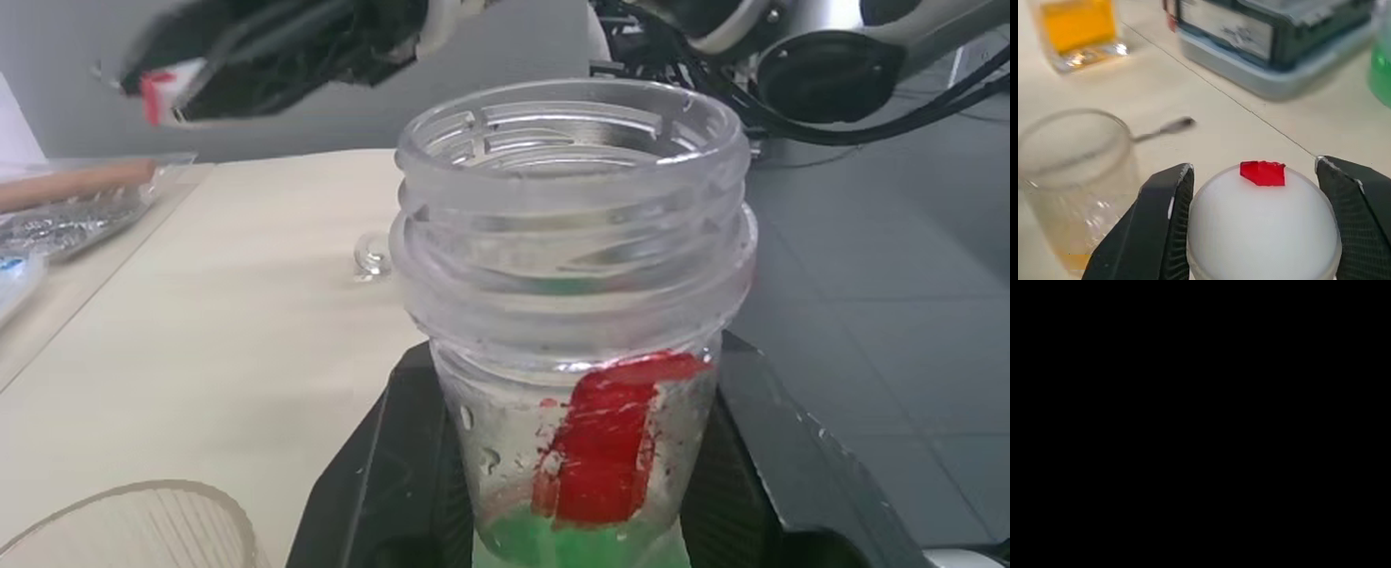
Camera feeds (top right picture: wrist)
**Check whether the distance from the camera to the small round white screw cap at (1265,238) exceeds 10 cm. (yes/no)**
No

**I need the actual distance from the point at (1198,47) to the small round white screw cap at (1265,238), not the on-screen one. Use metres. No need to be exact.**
Approximately 0.38 m

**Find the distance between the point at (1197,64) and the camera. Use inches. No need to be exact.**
Approximately 18 in

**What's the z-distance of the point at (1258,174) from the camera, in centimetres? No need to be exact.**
Approximately 9 cm

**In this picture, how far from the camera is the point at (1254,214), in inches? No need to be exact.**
Approximately 3 in

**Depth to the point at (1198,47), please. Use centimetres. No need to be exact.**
Approximately 44 cm

